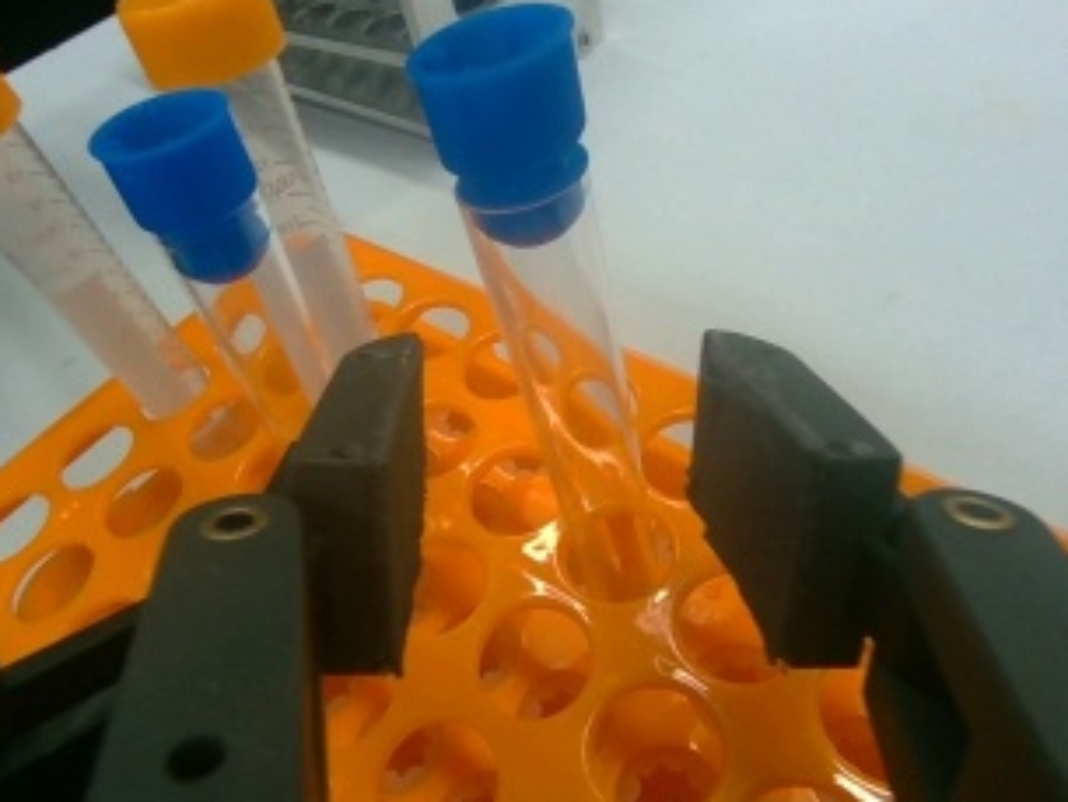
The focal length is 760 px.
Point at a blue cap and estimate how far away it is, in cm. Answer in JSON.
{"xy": [169, 152], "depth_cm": 8.2}
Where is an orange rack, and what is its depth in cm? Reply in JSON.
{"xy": [583, 709], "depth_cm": 11.1}
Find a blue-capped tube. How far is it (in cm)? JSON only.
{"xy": [495, 75], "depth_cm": 6.7}
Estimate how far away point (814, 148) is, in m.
0.26
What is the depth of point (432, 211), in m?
0.29
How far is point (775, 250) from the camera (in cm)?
23.2
